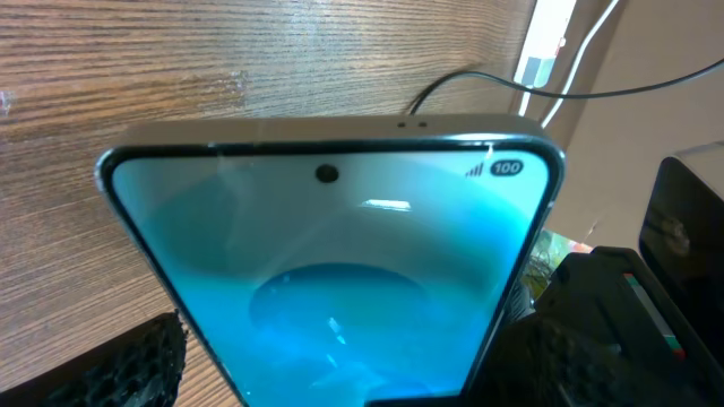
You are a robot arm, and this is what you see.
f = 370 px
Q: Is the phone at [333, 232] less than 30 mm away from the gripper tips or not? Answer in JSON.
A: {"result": false}
